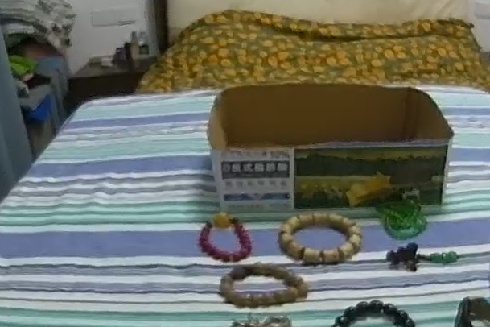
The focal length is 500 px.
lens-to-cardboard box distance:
54.7 centimetres
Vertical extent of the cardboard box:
8.4 centimetres
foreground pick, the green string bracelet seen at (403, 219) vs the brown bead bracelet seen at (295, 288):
the brown bead bracelet
